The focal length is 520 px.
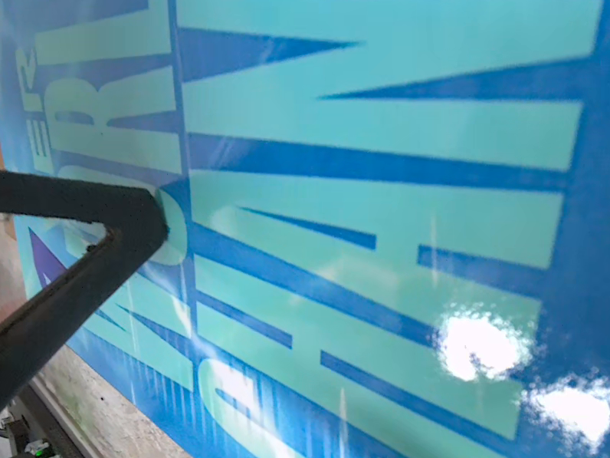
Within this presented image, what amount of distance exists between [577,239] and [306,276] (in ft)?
0.204

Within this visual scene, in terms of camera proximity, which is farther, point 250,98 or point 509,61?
point 250,98

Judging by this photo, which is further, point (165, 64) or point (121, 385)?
point (121, 385)

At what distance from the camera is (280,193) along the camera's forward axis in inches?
5.05

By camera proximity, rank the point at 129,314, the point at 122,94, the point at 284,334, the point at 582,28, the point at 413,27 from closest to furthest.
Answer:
1. the point at 582,28
2. the point at 413,27
3. the point at 284,334
4. the point at 122,94
5. the point at 129,314

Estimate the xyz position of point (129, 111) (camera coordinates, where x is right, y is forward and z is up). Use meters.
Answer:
(-0.057, 0.180, 0.033)

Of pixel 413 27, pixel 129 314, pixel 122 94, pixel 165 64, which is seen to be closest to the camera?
pixel 413 27

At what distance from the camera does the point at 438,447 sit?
9.9 centimetres

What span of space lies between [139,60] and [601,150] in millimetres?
137

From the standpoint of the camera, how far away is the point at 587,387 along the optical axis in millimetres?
78

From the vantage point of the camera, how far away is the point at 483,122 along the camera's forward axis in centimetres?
8.8

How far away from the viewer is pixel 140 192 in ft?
0.516

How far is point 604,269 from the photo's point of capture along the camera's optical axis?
76 mm

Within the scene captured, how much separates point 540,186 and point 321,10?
0.056 m

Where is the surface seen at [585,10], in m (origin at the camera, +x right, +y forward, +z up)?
(0.038, 0.077, 0.027)

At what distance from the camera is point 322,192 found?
11.8cm

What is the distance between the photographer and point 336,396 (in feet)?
0.395

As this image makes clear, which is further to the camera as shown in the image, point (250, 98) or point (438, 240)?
point (250, 98)

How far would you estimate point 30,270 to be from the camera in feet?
0.972

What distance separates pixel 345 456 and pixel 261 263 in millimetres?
51

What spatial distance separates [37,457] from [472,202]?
0.295 meters

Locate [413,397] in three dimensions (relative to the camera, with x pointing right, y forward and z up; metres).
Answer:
(0.023, 0.103, -0.033)
